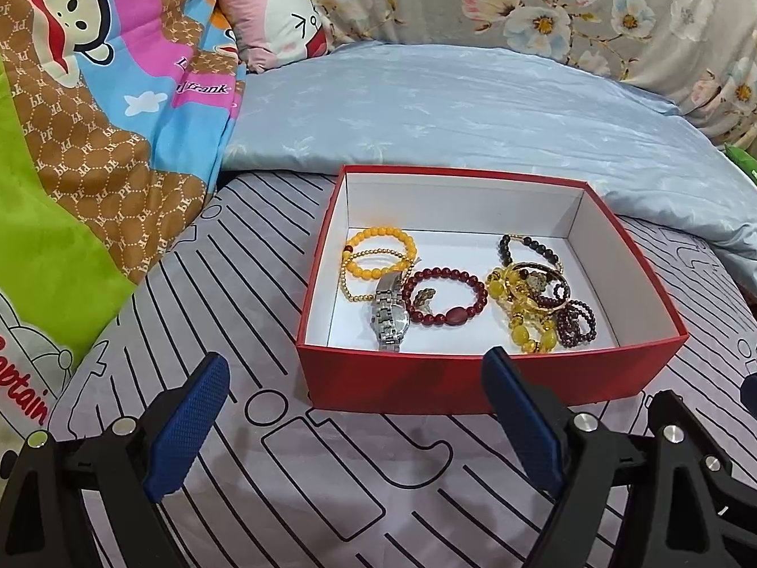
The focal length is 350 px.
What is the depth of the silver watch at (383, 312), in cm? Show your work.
True span ≈ 2.4 cm
Edges: (371, 315), (406, 309)
Apparent span = √((406 − 371)² + (315 − 309)²) = 36 px
Depth = focal length × true span / apparent span = 350 × 2.4 / 36 = 23.3 cm
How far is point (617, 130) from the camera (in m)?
0.50
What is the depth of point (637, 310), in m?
0.19
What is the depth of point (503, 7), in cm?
78.6
